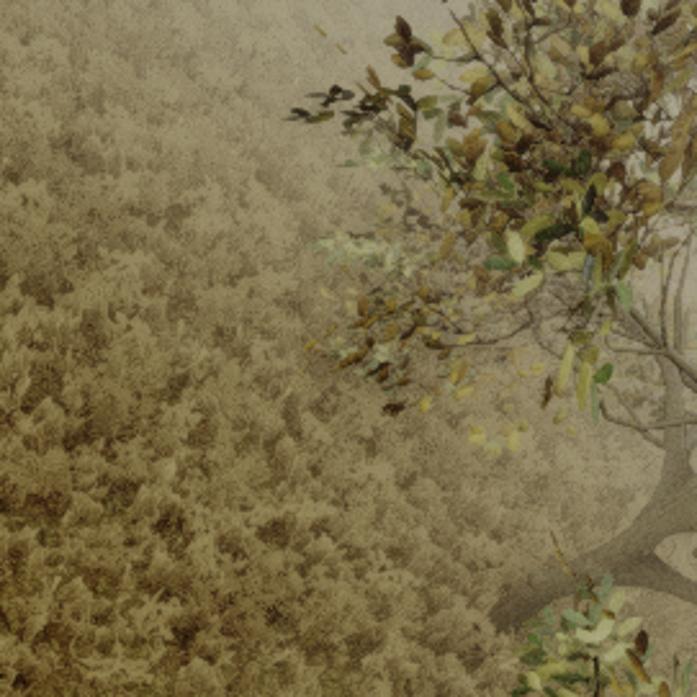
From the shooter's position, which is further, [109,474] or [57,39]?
[57,39]

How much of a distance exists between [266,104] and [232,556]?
270 inches

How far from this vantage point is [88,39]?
1035cm

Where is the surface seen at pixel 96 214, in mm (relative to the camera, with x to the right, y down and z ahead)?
(-2450, -1216, 8226)

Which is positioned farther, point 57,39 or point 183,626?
point 57,39

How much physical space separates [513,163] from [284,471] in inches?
189

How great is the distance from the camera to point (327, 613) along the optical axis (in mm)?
6253

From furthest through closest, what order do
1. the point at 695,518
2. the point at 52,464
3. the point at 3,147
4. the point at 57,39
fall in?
1. the point at 57,39
2. the point at 3,147
3. the point at 52,464
4. the point at 695,518

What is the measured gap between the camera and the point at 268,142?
423 inches

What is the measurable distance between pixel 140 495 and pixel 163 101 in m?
6.25

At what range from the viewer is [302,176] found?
1063 cm

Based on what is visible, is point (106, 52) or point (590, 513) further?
point (106, 52)

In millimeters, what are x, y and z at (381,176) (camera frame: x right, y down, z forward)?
(424, -2208, 11754)

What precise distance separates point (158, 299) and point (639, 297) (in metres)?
4.42

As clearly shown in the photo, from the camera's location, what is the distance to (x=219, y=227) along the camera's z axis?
897 centimetres

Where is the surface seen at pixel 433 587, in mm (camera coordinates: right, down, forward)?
(792, 2281, 7505)

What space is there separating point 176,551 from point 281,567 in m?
0.90

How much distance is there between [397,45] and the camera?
3.33 m

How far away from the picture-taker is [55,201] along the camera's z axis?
8378 mm

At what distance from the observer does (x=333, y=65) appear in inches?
520

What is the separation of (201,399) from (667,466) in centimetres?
402

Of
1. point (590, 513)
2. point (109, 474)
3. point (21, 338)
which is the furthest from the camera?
point (590, 513)

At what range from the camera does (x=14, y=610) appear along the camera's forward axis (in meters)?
5.55
